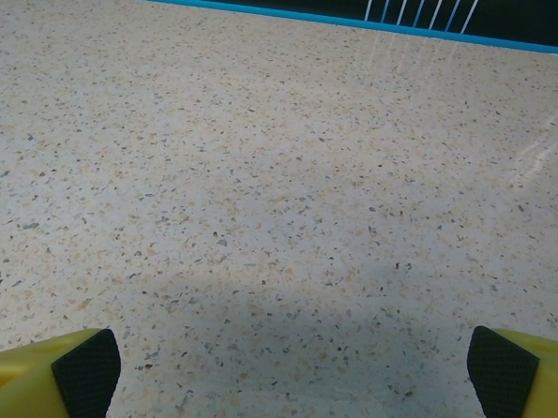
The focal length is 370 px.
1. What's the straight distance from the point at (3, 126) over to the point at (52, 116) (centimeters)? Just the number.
2.9
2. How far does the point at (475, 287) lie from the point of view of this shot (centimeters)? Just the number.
19.2
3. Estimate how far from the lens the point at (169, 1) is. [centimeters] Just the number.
38.4
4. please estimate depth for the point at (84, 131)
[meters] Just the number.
0.245
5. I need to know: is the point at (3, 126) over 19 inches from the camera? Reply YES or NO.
NO.
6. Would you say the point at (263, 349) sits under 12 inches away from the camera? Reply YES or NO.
YES.
